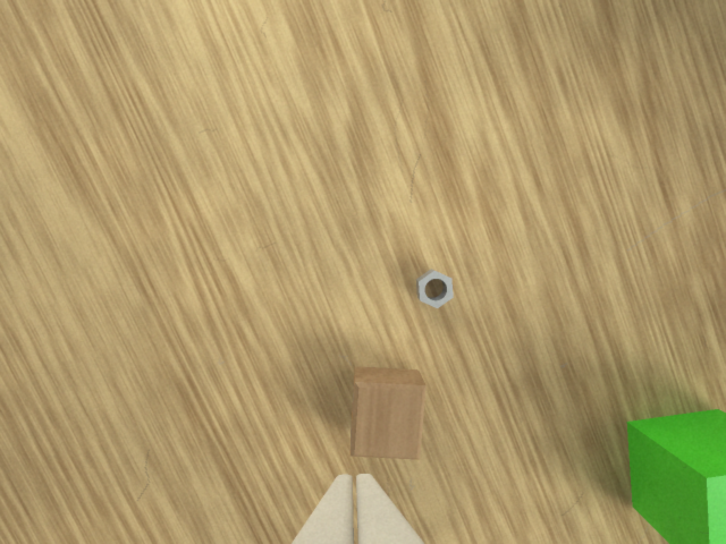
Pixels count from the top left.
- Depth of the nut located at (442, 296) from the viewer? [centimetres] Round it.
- ~16 centimetres.
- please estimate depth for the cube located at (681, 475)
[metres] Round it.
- ~0.14 metres.
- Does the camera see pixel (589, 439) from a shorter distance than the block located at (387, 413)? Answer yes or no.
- No.
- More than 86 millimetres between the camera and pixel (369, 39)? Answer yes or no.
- Yes.
